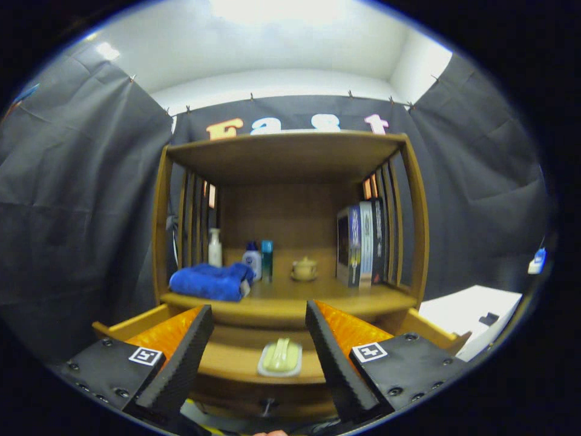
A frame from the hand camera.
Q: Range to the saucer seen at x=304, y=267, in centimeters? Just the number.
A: 58.2
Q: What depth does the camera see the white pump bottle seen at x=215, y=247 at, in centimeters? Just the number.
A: 59.3
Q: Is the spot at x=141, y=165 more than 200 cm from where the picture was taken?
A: No
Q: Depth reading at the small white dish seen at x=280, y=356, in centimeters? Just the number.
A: 26.8
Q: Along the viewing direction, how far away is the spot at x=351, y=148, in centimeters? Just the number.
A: 42.4
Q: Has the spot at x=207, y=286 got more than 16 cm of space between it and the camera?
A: Yes
